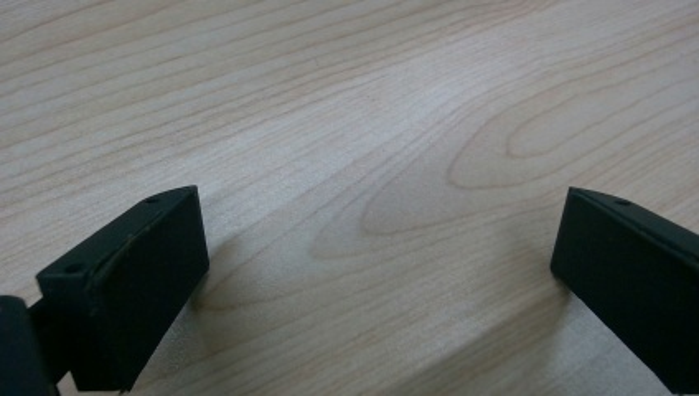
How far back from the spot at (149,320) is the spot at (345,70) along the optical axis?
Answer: 10.2 centimeters
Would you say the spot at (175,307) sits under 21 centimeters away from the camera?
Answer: Yes
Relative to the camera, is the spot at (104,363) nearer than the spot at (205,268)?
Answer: Yes
